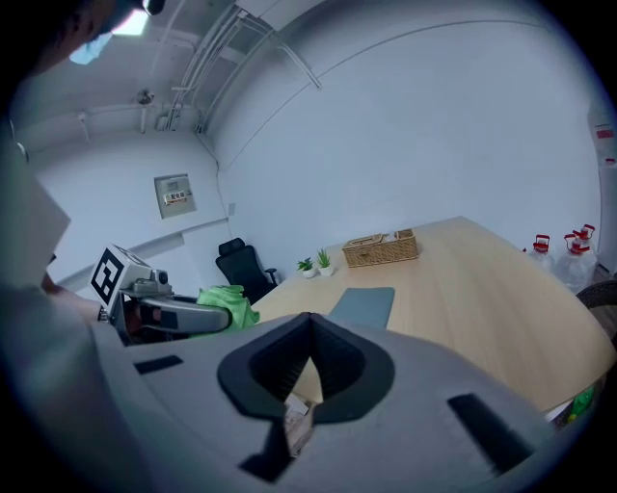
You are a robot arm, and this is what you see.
The point at (277, 164) is how far from the camera (centimetres)? No need to be exact.

Depth: 135 centimetres.

Need to know the nearer one: the point at (355, 267) or the point at (379, 126).

The point at (355, 267), it seems.

i need the depth for the point at (365, 231)
[centimetres] No need to be exact.

That's 110 centimetres.

Is the point at (187, 218) further back in the scene than the point at (301, 187)? Reply YES or NO.

YES

Depth of the point at (410, 205) from the viewer (centimetres)? No need to be exact.

Approximately 86 centimetres.

How much distance lies between the point at (187, 218) and the point at (379, 126), point to point (centimetres)? No need to be exact.

Best guess: 233 centimetres.

Compute the norm of the vector from the point at (365, 231) to the point at (410, 205). [centimetres] No need to be exact.

Estimated: 38 centimetres.

